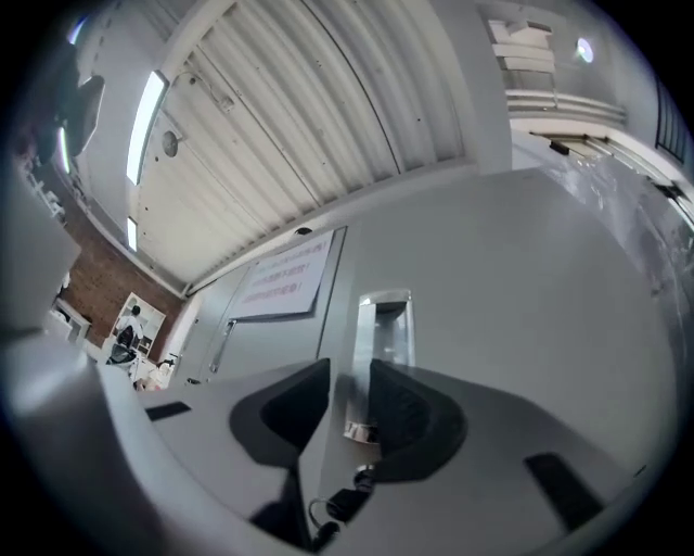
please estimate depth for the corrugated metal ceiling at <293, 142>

97.2 centimetres or so.

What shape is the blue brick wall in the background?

The brick wall is brown, not blue.

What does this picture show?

A fisheye view from a gripper facing a grey cabinet with a metal handle and keys, in a white room with a person in the background.

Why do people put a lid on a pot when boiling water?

A lid traps heat, so the water boils faster.

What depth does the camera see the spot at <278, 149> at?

Depth: 100.7 centimetres.

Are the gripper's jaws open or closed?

Open.

